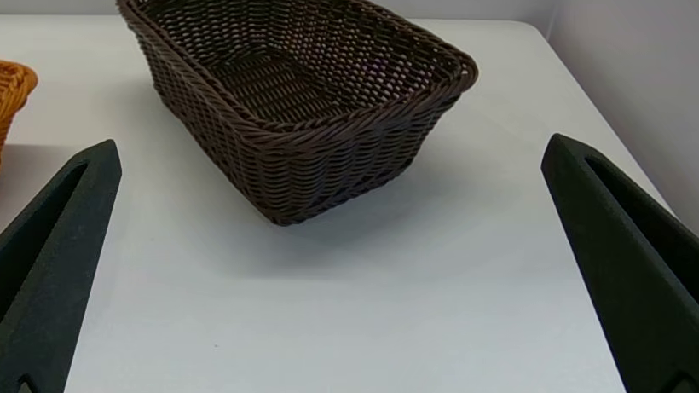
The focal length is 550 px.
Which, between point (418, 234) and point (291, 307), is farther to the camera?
point (418, 234)

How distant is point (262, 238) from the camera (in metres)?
0.370

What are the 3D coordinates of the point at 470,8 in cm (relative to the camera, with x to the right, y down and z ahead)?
(14.2, -22.7, 67.7)

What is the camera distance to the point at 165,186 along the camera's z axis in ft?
1.333

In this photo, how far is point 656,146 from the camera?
0.504 metres

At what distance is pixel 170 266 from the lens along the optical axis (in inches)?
13.58

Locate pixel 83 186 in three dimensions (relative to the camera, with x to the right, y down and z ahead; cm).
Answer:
(-4.9, -0.2, 9.7)

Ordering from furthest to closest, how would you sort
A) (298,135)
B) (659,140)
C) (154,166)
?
(659,140) → (154,166) → (298,135)

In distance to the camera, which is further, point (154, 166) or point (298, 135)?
point (154, 166)

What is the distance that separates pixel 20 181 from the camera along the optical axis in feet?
1.308

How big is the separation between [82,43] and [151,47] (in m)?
0.250

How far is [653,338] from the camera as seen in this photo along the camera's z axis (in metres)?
0.090

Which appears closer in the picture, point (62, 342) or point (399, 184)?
point (62, 342)

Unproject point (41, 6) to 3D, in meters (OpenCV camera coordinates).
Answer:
(-0.383, -0.237, 0.635)

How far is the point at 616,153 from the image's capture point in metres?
0.479

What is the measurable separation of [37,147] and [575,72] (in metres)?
0.560

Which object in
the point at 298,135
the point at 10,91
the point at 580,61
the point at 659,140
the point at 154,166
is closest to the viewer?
the point at 298,135

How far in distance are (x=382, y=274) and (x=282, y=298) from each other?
66mm

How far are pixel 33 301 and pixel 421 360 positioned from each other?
0.848ft

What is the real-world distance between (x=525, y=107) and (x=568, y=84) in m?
0.073

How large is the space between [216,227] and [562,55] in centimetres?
48.8

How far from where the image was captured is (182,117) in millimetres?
454

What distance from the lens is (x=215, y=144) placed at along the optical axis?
1.307 ft
